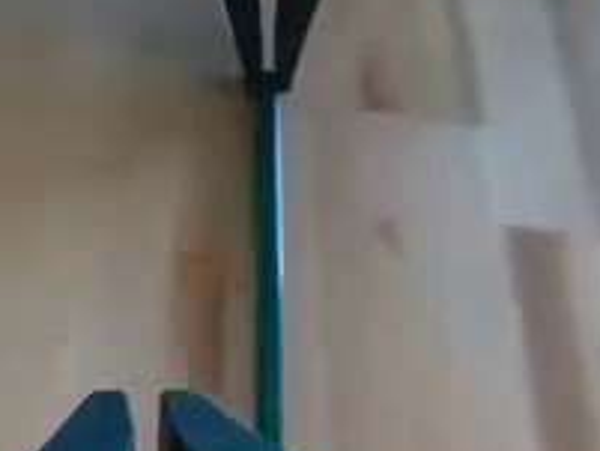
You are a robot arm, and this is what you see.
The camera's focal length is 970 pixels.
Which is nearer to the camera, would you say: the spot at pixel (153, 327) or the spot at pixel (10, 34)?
the spot at pixel (153, 327)
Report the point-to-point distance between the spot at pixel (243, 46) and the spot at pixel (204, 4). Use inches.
approximately 1.6 in
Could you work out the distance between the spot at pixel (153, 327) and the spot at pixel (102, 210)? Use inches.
approximately 1.6 in
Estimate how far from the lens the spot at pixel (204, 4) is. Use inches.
approximately 13.5 in
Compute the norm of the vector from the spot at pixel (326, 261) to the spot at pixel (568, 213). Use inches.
approximately 3.4 in
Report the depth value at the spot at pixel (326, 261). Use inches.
approximately 11.6 in
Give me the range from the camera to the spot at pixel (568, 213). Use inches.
approximately 13.2 in
